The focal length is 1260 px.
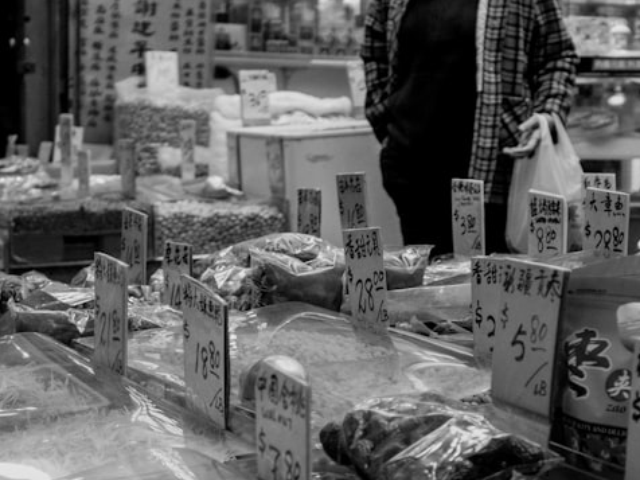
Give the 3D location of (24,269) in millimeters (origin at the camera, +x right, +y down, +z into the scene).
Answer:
(-754, 76, 3331)

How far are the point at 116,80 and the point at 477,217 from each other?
11.0ft

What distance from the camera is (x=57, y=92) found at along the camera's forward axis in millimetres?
5309

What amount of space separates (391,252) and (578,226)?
3.41 feet

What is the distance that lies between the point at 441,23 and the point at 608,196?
149 centimetres

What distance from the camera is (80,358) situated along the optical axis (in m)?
1.62

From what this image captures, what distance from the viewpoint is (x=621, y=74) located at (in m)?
4.42

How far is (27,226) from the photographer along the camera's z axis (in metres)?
3.26

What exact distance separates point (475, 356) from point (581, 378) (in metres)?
0.37

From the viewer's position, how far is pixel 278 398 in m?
1.04

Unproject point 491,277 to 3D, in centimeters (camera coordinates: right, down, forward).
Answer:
(18, 4, 130)

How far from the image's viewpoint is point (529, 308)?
3.99ft

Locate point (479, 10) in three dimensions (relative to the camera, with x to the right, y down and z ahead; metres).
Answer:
(0.39, -0.56, 3.07)

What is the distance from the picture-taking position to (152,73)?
4.35 metres

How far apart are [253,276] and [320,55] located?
12.1ft

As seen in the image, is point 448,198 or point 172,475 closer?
point 172,475

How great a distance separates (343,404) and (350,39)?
4.27m

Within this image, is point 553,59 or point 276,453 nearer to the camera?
point 276,453

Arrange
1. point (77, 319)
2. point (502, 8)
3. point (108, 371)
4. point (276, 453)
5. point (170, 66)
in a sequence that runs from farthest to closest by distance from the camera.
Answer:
point (170, 66) > point (502, 8) > point (77, 319) > point (108, 371) > point (276, 453)

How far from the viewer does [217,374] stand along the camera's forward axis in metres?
1.32

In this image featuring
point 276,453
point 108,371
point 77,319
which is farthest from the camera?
point 77,319

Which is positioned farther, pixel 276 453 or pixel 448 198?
pixel 448 198

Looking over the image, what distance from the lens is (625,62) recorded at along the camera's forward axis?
444 centimetres
